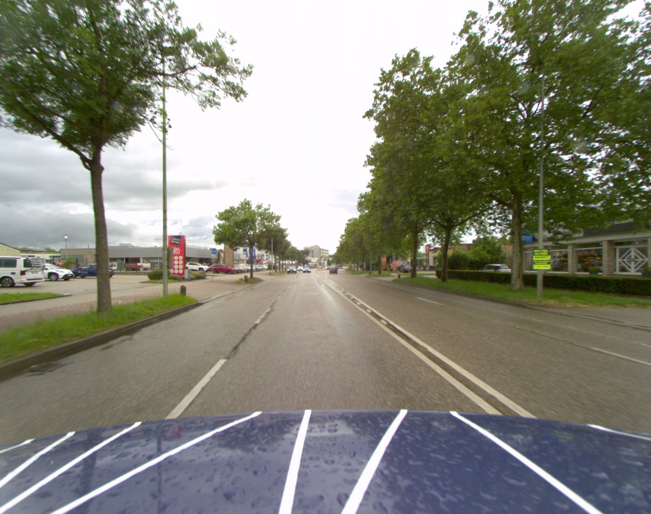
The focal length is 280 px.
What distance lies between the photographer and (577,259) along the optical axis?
26632 mm

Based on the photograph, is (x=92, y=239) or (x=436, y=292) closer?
(x=92, y=239)

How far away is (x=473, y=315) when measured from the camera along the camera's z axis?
1007cm

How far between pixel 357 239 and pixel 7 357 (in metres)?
41.9

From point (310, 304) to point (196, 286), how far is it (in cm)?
1312

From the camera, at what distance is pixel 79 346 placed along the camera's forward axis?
18.5 feet

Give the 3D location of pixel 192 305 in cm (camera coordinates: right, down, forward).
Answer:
(-565, 205, 1159)

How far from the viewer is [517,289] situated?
15.2 metres

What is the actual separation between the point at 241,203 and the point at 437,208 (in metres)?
19.5

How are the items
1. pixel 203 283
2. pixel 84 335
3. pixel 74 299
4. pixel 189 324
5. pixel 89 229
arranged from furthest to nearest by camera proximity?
pixel 203 283
pixel 74 299
pixel 189 324
pixel 89 229
pixel 84 335

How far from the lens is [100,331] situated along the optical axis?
657 centimetres

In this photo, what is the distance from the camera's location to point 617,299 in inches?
475

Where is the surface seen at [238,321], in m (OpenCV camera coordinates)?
(-2.79, 2.03, 8.75)

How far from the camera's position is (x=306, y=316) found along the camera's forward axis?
9352mm

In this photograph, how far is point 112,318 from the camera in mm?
7396

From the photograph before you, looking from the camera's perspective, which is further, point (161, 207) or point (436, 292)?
point (436, 292)

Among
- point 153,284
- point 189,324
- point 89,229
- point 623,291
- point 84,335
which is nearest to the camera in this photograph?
point 84,335

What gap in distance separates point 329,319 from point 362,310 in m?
2.04

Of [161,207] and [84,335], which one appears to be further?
[161,207]

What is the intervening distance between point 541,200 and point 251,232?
21.5m

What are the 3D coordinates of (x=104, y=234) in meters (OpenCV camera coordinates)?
(-6.06, -0.60, 7.41)

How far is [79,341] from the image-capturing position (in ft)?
18.8

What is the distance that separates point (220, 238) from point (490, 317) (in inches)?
905
